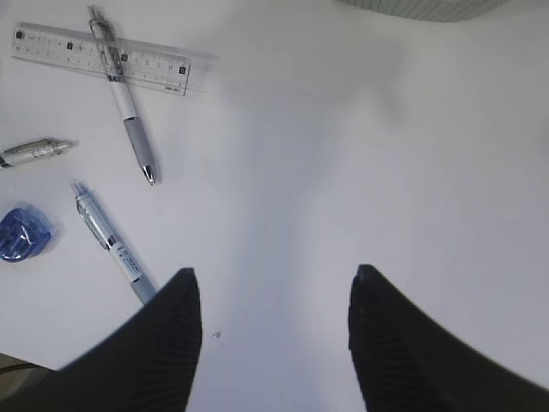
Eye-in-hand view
planar gripper move to the ruler (centimeters): left 8.7, up 2.5
fingertip plane to the ruler (centimeters): 23.8
